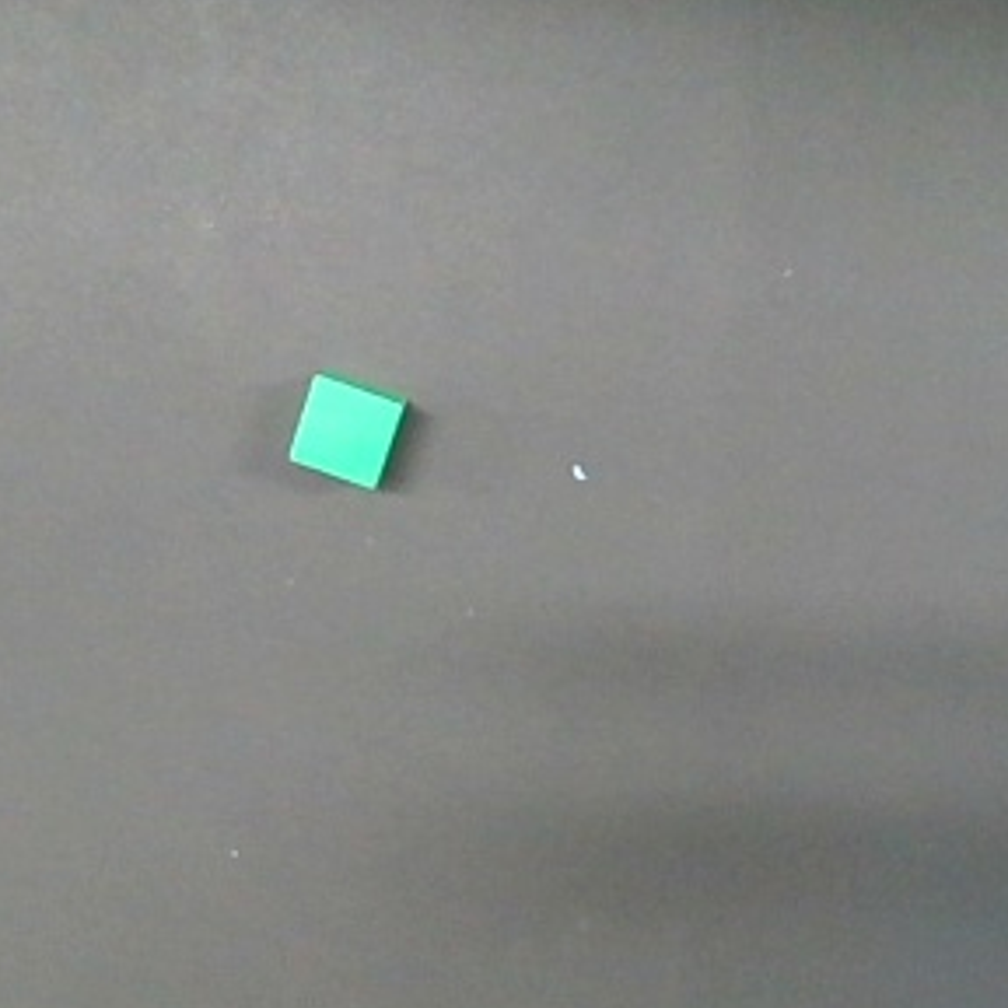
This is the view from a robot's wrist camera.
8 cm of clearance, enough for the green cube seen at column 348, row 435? yep
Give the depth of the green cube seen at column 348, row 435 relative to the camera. 0.534 m
